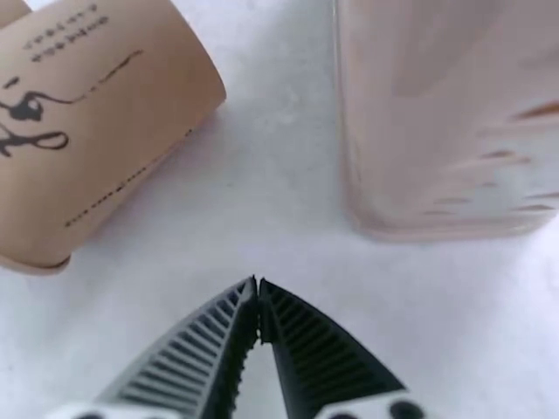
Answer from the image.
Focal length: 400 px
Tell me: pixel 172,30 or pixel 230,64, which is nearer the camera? pixel 172,30
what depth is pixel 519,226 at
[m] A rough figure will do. 0.17 metres
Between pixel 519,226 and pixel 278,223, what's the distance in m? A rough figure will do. 0.10 metres
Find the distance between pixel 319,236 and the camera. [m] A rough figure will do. 0.18 metres
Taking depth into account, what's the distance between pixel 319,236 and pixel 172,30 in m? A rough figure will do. 0.10 metres
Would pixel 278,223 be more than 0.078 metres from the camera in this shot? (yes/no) yes
